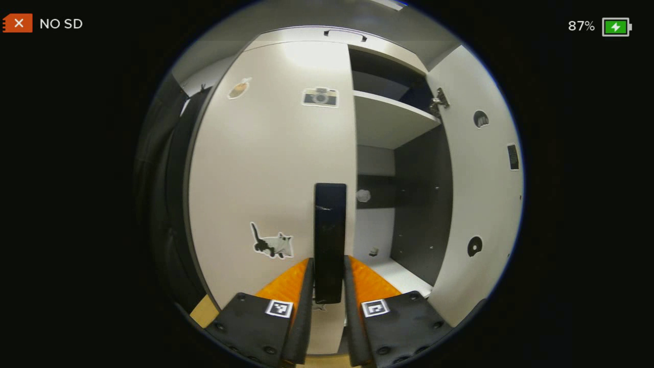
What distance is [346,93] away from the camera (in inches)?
7.13

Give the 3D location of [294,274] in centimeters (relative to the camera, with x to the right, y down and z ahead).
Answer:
(-2.7, 8.5, 11.9)

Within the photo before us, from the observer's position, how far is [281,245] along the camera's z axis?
178 mm

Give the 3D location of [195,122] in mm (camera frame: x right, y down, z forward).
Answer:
(-209, -117, 177)

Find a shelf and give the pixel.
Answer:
[388, 122]

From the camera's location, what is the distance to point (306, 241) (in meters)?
0.178

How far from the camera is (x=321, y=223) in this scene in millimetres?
138

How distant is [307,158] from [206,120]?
176 millimetres

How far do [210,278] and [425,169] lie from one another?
0.515 metres

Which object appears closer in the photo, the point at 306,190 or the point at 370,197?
the point at 306,190

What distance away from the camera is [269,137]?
0.182 metres

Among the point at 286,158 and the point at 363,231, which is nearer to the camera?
the point at 286,158

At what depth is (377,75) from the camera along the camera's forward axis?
31.2cm

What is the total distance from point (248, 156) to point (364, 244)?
46.8 centimetres

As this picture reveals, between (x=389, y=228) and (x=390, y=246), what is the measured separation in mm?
79

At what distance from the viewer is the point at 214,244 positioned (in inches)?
6.89

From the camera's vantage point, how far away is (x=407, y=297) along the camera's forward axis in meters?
0.067

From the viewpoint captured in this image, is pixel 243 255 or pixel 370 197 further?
pixel 370 197
